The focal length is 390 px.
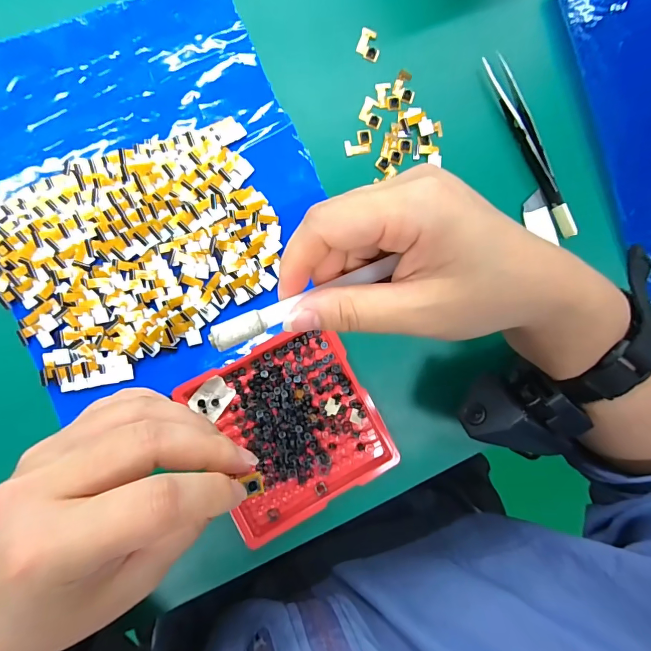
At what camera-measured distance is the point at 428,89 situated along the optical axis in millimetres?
255

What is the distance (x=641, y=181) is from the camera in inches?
10.69

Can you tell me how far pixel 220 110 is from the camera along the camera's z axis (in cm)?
23.8

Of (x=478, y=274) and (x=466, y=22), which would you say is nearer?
(x=478, y=274)

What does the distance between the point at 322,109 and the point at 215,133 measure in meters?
0.069

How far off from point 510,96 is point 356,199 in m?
0.193

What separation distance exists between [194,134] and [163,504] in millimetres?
207

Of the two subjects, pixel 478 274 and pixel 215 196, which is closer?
pixel 478 274

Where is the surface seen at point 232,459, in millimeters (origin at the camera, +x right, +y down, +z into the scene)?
(-37, 54, 156)

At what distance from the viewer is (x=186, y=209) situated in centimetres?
23.2

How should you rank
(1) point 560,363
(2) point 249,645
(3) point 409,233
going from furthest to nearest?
(2) point 249,645 > (1) point 560,363 > (3) point 409,233

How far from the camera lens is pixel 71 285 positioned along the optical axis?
223mm

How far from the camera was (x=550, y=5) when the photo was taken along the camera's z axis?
0.273 m

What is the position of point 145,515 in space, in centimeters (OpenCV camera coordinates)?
(-5.5, 5.8, 11.9)

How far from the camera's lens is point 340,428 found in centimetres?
23.7

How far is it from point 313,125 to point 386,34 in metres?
0.079

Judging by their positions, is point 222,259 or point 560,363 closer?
point 560,363

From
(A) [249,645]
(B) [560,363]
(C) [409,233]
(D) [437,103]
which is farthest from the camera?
(D) [437,103]

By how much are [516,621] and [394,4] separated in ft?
1.223

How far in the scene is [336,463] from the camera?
236 millimetres

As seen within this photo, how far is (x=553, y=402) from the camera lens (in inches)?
7.59

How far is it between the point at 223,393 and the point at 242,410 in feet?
0.048

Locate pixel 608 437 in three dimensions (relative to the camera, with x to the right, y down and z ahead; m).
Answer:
(0.164, 0.065, 0.233)
